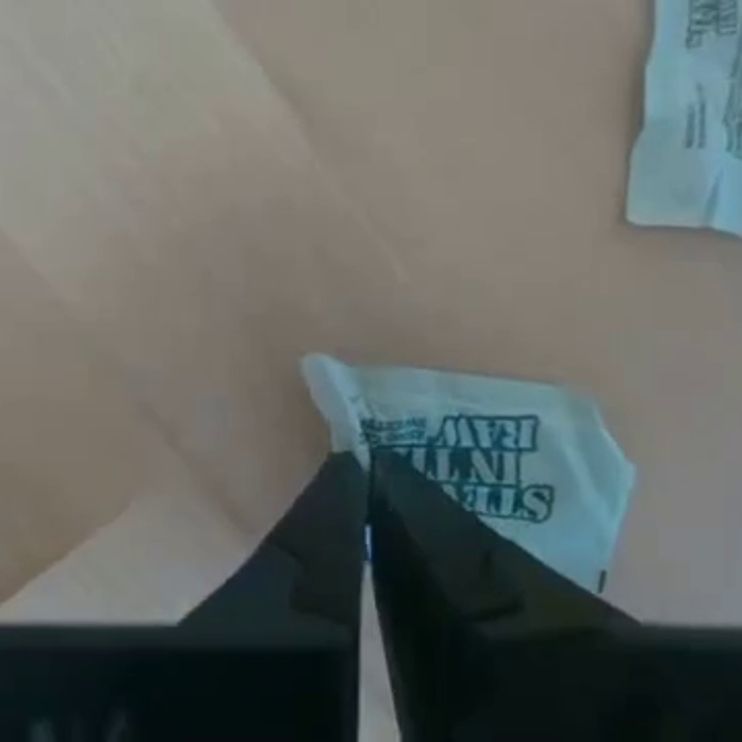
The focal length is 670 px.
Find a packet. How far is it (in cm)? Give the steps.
Position in the image: (512, 464)
Edge pixels: (351, 365), (624, 514)
Apparent size = √((624 − 351)² + (514 − 365)²) = 311 px
Physical size ≈ 5.1 cm
Distance = focal length × physical size ÷ apparent size = 670 × 5.1 ÷ 311 = 11.0 cm
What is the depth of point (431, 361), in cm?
10.4
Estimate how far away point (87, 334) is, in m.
0.101
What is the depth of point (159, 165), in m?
0.097
